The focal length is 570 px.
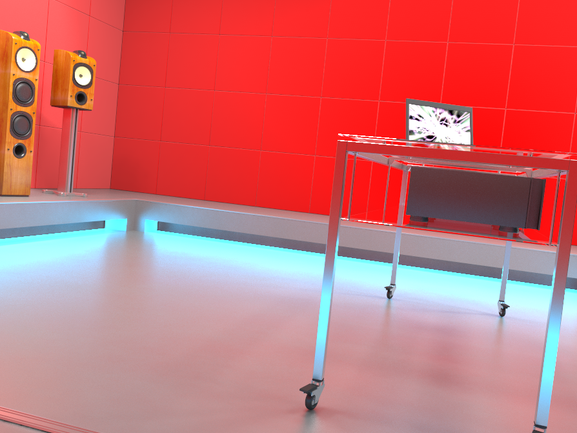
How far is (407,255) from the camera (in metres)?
4.13

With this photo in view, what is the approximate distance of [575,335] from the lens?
251cm

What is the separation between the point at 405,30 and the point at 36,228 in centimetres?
319

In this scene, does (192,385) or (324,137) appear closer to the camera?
(192,385)

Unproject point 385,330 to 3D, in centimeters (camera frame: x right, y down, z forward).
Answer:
(38, 45, 227)

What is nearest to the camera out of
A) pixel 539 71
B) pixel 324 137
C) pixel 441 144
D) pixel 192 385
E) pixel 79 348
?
pixel 441 144

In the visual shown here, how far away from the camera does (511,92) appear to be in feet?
14.5

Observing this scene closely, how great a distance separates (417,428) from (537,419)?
27 cm

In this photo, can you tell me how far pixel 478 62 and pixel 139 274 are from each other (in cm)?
315

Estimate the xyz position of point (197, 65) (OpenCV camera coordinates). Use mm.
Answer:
(-826, -1376, 5211)

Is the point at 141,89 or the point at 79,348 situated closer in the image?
the point at 79,348

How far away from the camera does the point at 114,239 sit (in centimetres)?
400

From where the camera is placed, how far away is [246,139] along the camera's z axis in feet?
16.7

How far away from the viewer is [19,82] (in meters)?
3.61

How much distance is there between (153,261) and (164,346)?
5.05 feet

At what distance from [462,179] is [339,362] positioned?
2.26 feet

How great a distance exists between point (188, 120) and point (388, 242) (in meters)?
2.32

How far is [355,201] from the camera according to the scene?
190 inches

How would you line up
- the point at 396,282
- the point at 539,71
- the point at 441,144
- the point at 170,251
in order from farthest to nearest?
the point at 539,71, the point at 170,251, the point at 396,282, the point at 441,144

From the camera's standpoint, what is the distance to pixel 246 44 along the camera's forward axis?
5064mm

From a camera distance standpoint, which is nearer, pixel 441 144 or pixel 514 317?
pixel 441 144

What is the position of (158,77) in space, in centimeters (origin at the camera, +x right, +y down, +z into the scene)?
(-121, -130, 534)

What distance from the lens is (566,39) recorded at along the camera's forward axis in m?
4.29
